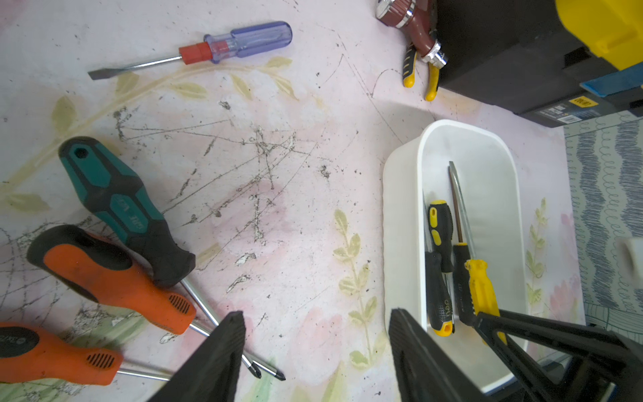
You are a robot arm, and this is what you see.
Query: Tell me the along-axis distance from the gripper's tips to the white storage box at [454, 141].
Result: Approximately 20.5 cm.
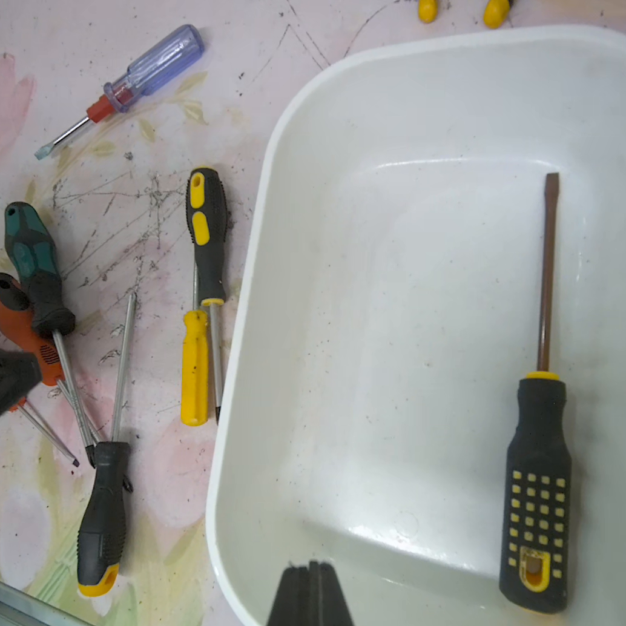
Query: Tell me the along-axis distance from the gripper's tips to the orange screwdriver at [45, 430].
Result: Approximately 18.9 cm.
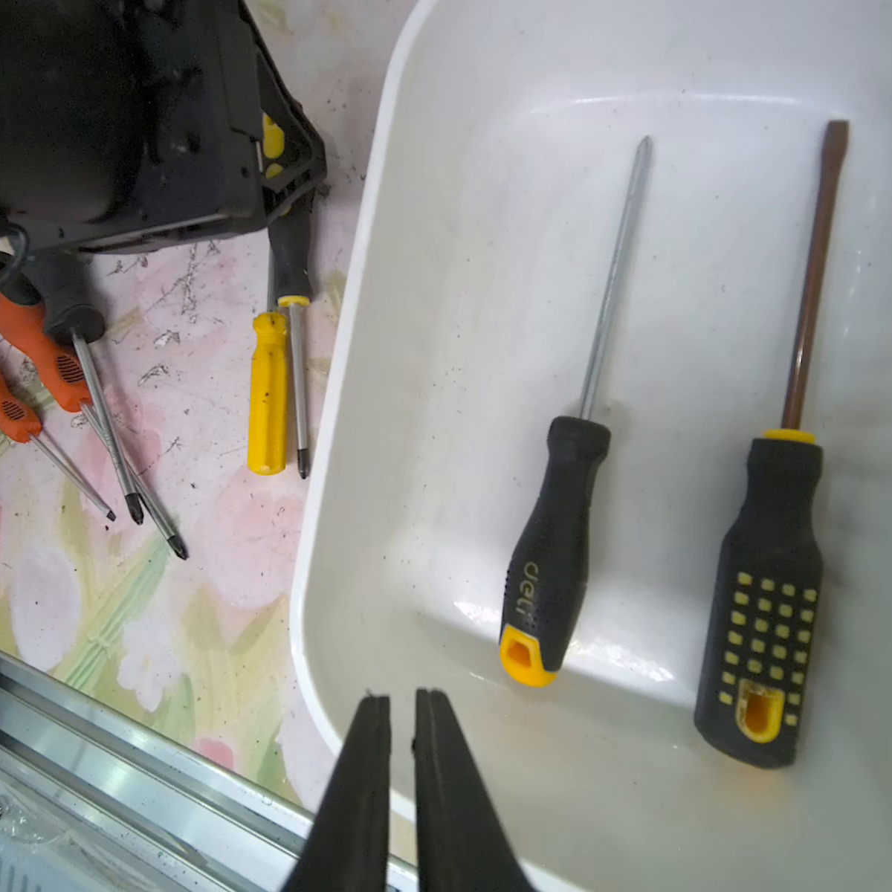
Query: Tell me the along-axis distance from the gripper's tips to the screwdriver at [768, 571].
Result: Approximately 5.5 cm.
